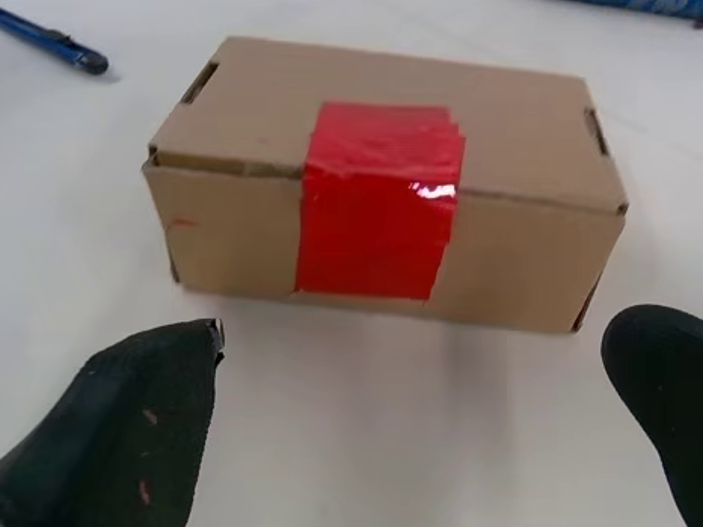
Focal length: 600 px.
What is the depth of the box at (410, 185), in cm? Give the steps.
Actual size ≈ 13.6 cm
Edge pixels: (149, 155), (624, 211)
Size in the image = √((624 − 149)² + (211 − 155)²) = 478 px
Distance from the camera = focal length × actual size ÷ size in the image = 600 × 13.6 ÷ 478 = 17.1 cm
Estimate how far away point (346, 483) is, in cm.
16.0
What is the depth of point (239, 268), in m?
0.191
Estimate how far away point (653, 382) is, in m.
0.089
